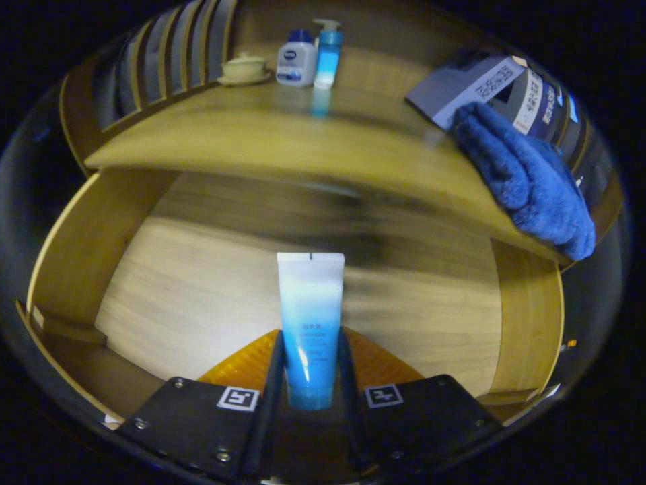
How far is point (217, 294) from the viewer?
170 mm

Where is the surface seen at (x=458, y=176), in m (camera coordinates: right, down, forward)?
(0.112, -0.063, 0.150)

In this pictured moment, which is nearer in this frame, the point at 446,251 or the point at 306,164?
the point at 306,164

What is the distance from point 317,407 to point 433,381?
0.08 metres

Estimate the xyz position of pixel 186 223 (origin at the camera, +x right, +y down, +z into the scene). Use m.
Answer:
(-0.145, -0.025, 0.203)

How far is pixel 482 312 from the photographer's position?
200mm

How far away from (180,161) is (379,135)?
15.9 centimetres

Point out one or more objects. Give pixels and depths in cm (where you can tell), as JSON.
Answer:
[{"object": "countertop", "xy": [253, 135], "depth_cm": 13.9}, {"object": "blue fuzzy cloth", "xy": [525, 179]}, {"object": "cream lidded dish", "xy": [243, 69]}, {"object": "blue pump bottle", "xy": [327, 54]}, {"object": "white bottle", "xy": [295, 60]}, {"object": "white-to-blue squeeze tube", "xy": [310, 316], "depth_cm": 12.0}]

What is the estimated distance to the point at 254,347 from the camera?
10.8cm

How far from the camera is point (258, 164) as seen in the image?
117 millimetres

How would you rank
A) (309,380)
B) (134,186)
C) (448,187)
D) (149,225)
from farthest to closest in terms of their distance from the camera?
(149,225) > (134,186) > (448,187) > (309,380)

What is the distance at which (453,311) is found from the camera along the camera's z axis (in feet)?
0.64

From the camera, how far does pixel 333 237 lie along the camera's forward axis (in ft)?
0.73

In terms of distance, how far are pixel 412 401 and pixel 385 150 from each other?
0.575ft

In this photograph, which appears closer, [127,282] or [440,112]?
[127,282]

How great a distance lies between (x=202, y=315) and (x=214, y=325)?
0.049 feet

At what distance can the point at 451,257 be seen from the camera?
236mm

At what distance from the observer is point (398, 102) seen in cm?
28.8
